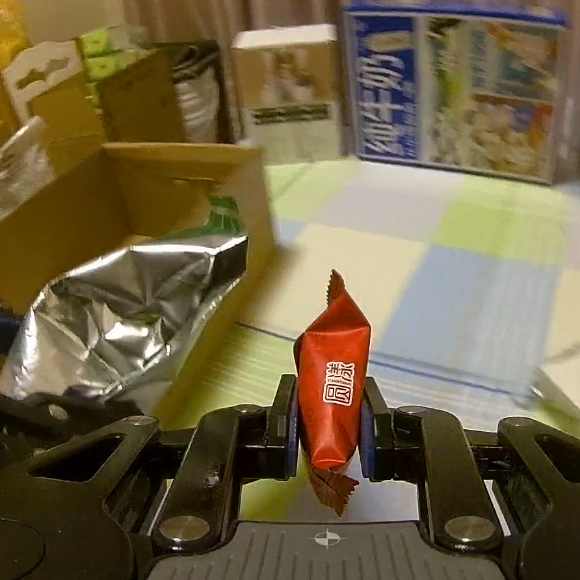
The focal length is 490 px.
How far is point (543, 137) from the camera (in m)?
0.562
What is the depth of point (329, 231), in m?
0.562
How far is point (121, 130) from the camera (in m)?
1.188
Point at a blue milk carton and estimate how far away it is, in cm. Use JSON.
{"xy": [452, 84], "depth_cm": 56.8}
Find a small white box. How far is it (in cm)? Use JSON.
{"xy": [286, 69], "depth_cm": 61.2}
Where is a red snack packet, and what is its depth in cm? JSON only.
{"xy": [333, 348], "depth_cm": 12.5}
